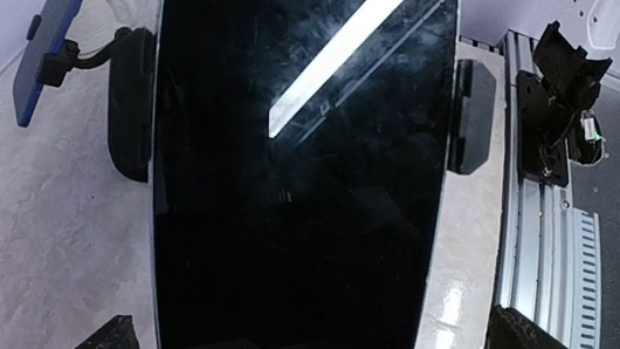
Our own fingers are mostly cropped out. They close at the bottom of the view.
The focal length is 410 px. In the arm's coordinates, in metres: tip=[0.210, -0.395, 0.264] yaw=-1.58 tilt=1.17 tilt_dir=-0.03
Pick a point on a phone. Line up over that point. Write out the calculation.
Phone: pixel (46, 35)
Going straight down, the gripper lands at: (313, 340)
Gap right in the image ≈ -0.206 m
Gap up in the image ≈ 0.221 m
Image right, in the arm's axes = (cos(yaw), sin(yaw)) = (cos(-1.58), sin(-1.58)) = (-0.009, -1.000)
Image up, in the arm's axes = (-sin(yaw), cos(yaw)) = (1.000, -0.009)
Move = gap right × image right + gap up × image up = -0.206 × (-0.009, -1.000) + 0.221 × (1.000, -0.009) = (0.223, 0.204) m
Goal = tip + move = (0.210, -0.395) + (0.223, 0.204) = (0.433, -0.191) m
Distance to move = √(0.223² + 0.204²) = 0.302 m
Already lined up (within 0.02 m)? 0.302 ≥ 0.02, so no
